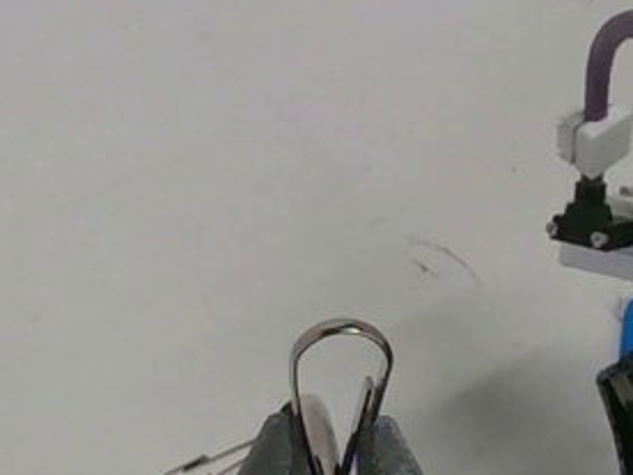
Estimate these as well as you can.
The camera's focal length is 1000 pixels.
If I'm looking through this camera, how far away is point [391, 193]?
20.4 inches
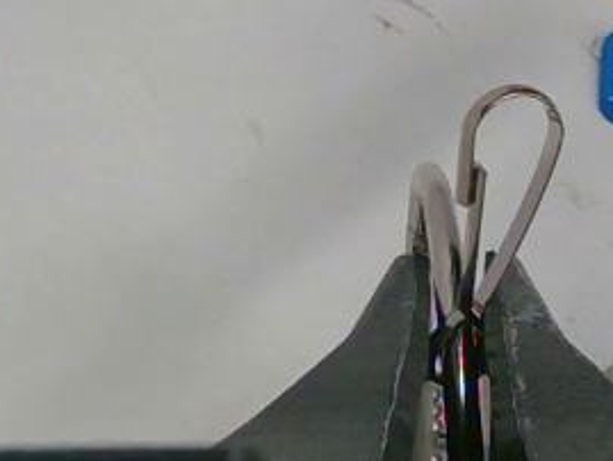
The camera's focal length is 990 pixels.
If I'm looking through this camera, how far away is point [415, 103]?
16.9 inches
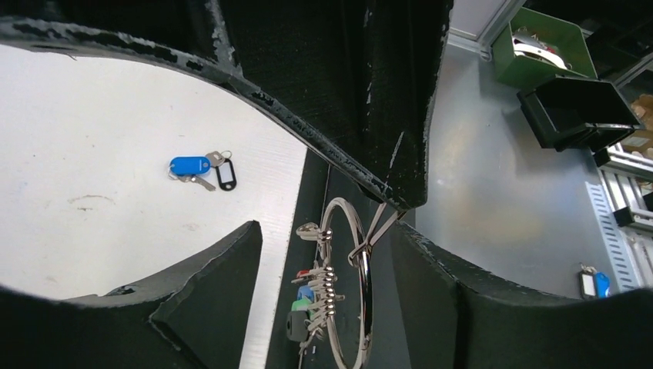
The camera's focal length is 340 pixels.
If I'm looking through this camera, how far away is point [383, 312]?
15.6 inches
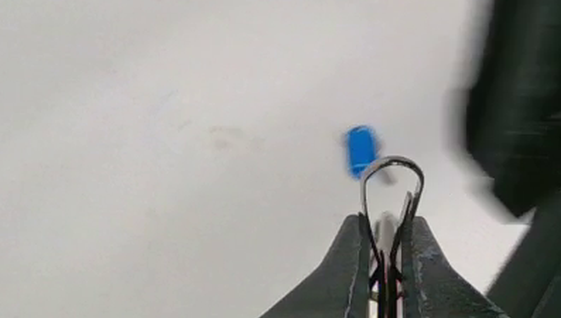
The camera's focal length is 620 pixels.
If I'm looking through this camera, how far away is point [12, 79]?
21.3 inches
